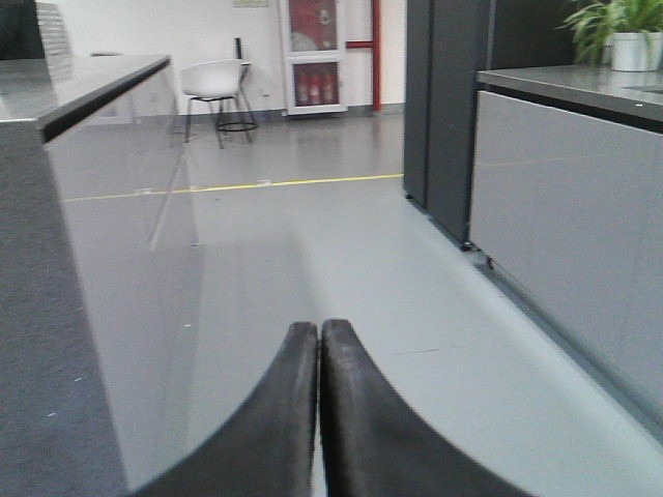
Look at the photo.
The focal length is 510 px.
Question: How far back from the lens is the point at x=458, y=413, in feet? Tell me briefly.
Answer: Maybe 4.7 ft.

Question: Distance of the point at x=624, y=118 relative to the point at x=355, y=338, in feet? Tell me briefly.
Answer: About 4.9 ft, straight-line.

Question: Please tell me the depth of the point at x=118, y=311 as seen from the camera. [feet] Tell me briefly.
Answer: The point at x=118, y=311 sits about 3.1 ft away.

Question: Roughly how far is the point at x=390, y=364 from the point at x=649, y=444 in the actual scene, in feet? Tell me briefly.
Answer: approx 2.3 ft

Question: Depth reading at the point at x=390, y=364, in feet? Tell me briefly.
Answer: Maybe 5.3 ft.

